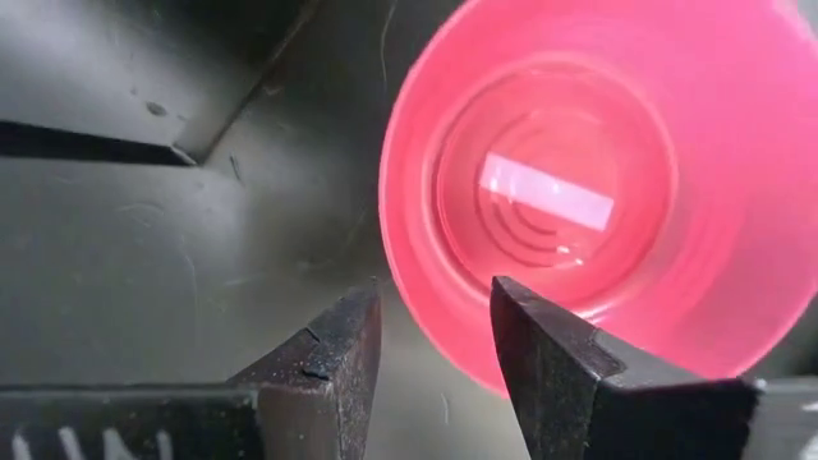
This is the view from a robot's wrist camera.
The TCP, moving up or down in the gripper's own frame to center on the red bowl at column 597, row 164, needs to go 1 in up.
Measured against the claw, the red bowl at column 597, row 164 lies right.
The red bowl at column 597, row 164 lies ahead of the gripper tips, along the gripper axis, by 2 in.
